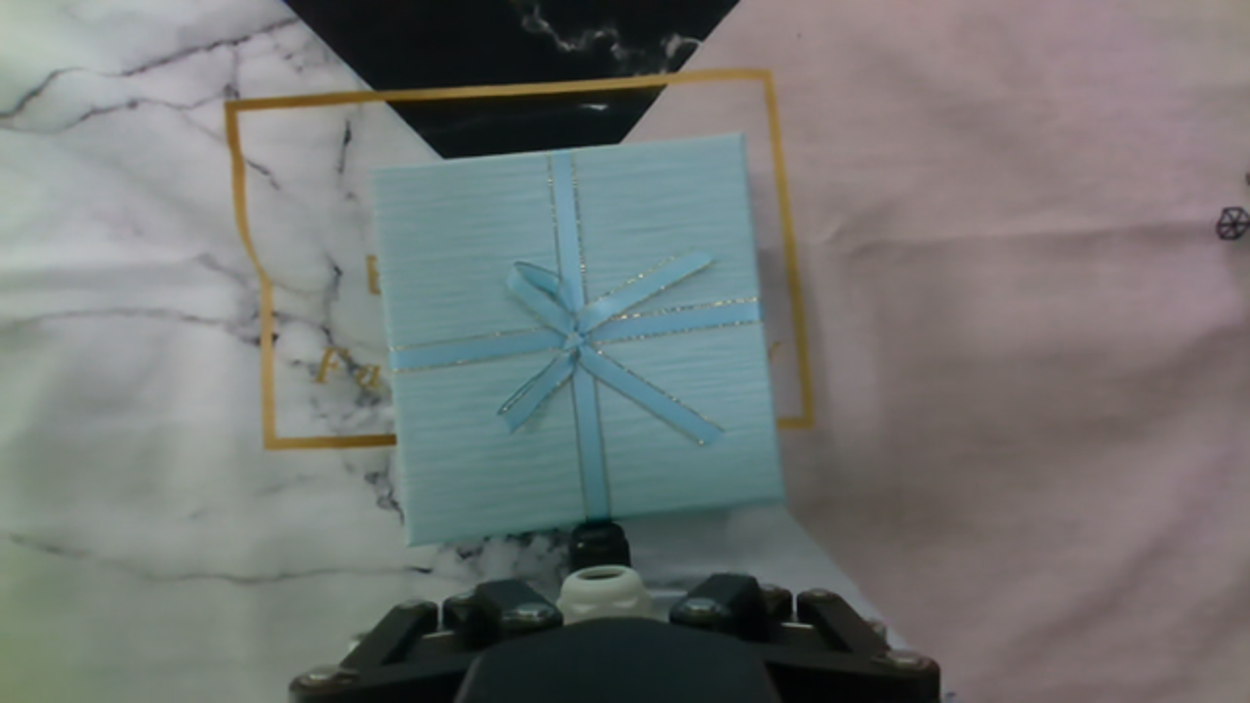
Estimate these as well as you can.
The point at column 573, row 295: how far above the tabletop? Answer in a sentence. Its height is 6.9 centimetres.
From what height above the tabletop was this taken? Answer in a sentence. It's 42.2 centimetres up.
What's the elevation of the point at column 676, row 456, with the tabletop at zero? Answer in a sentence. It's 7.0 centimetres up.
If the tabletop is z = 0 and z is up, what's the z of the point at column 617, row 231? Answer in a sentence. Its height is 6.8 centimetres.
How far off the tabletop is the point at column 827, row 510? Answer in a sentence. It's 0.0 centimetres up.
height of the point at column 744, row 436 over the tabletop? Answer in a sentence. Its height is 7.1 centimetres.
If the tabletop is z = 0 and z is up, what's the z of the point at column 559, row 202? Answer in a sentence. Its height is 6.8 centimetres.
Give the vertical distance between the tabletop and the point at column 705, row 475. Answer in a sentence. Its height is 7.1 centimetres.
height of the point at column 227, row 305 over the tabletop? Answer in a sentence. It's 0.0 centimetres up.
